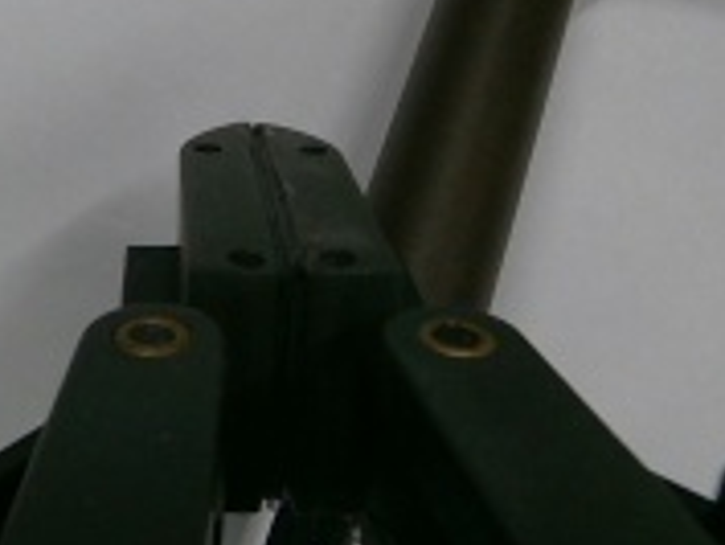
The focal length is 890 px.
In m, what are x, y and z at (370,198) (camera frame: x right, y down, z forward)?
(0.001, -0.010, 0.116)

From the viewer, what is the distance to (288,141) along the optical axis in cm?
10.6

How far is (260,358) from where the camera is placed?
0.081 metres

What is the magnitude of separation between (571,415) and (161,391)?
30mm

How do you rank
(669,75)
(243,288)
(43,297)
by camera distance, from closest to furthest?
1. (243,288)
2. (43,297)
3. (669,75)

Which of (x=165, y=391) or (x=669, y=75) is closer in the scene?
(x=165, y=391)

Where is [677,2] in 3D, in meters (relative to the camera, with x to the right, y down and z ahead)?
(0.048, -0.042, 0.147)

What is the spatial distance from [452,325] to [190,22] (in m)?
0.071

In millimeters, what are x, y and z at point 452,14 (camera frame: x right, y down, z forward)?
(13, -38, 131)

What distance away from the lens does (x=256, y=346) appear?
8.1cm

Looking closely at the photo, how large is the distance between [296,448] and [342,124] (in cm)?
5.7

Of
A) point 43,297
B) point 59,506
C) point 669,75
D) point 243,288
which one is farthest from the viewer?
point 669,75

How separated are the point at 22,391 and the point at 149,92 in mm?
45

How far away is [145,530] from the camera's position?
0.174ft

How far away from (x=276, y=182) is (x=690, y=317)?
6.4 centimetres

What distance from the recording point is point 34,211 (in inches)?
4.42

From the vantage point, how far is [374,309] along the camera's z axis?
8.1 cm

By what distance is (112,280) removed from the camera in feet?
0.367

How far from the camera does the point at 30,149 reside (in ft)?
0.376

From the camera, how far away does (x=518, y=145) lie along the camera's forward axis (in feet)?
0.416

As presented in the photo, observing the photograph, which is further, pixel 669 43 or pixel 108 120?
pixel 669 43

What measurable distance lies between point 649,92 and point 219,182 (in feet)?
0.245

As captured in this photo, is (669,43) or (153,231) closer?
(153,231)
